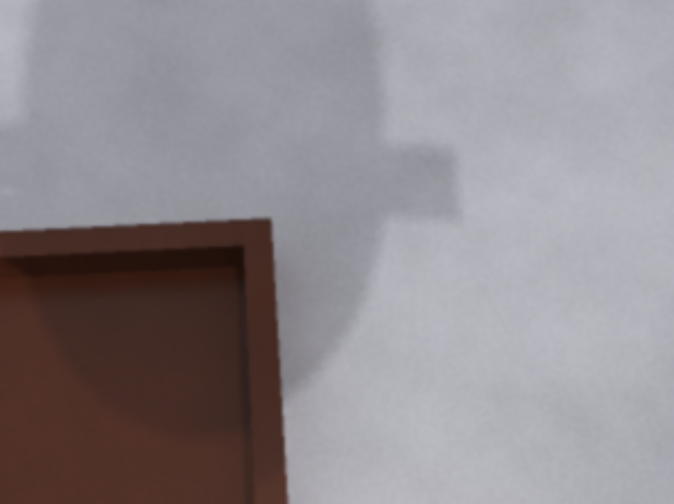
So how far away from us is point <93, 274> in this picture?
The depth is 156 mm.
Quick one: depth of point <211, 247>?
Approximately 150 mm.
distance from camera to point <419, 471>?
That's 148 mm.
From point <93, 274>, how far is point <385, 396>?
About 58 mm, straight-line.
I need to know if point <412, 190> is closer than 80 mm to the camera. Reply YES or NO.
NO
How far is point <136, 32> from where the picture was taken?
Roughly 184 mm from the viewpoint.
